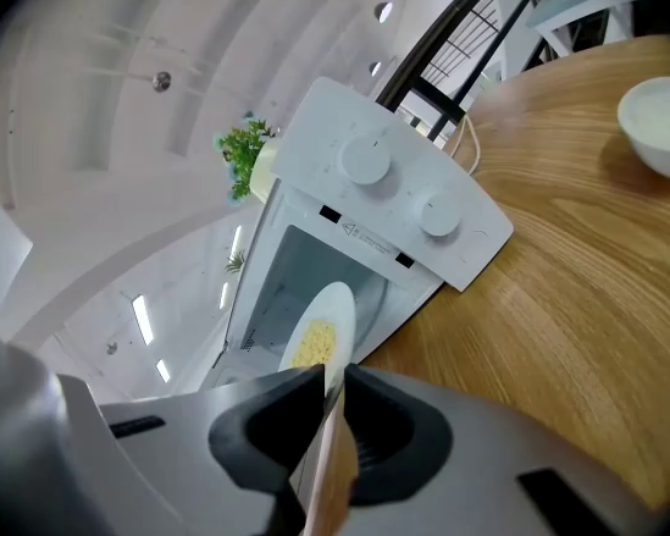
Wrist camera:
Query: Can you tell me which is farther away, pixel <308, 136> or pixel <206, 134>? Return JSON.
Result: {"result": "pixel <206, 134>"}
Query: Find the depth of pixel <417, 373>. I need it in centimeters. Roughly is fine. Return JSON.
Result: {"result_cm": 20}
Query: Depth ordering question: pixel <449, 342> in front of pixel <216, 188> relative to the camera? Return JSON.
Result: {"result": true}
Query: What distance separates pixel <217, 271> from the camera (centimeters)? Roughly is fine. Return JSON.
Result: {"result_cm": 399}
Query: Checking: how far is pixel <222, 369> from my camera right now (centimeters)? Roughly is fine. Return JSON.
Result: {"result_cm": 28}
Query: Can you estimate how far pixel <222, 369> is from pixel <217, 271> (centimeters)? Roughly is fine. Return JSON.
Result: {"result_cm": 454}
